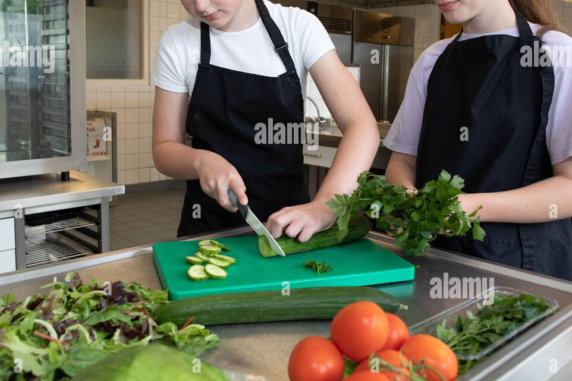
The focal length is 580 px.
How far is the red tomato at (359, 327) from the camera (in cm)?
88.1
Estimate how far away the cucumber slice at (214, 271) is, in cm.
144.0
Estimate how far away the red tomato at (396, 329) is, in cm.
93.7
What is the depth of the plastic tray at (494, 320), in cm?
124.9
